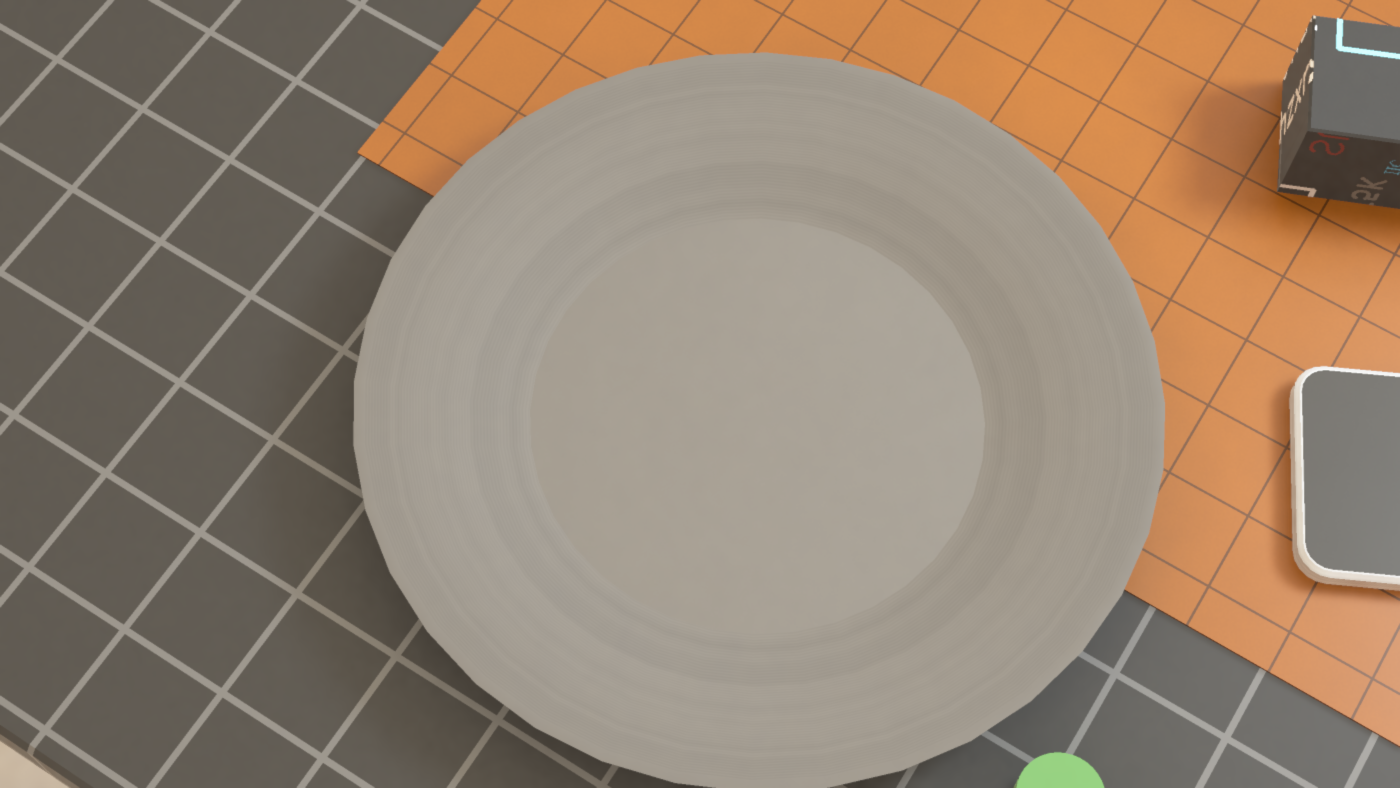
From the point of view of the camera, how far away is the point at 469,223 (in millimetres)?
660

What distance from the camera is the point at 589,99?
0.676 m

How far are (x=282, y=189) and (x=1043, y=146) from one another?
0.808 feet

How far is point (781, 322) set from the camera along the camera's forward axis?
0.662 meters

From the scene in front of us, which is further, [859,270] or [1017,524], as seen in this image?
[859,270]

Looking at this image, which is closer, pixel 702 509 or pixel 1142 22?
pixel 702 509

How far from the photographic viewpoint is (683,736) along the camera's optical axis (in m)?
0.592

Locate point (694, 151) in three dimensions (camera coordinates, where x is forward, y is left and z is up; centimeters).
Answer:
(67.9, 0.2, 7.7)

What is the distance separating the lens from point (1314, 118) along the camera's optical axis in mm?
654

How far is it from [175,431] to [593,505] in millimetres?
131

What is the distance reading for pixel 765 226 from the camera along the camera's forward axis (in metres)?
0.676

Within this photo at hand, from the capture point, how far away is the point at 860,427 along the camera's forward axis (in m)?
0.647

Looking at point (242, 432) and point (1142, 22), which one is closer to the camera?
point (242, 432)

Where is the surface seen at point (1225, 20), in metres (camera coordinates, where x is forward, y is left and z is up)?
(0.716, -0.176, 0.125)

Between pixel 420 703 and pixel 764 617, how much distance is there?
10.2 centimetres

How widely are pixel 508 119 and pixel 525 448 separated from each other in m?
0.120

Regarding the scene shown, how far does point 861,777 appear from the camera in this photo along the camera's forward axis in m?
0.583

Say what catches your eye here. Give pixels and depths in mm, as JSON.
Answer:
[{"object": "plate", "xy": [759, 421], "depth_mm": 648}]
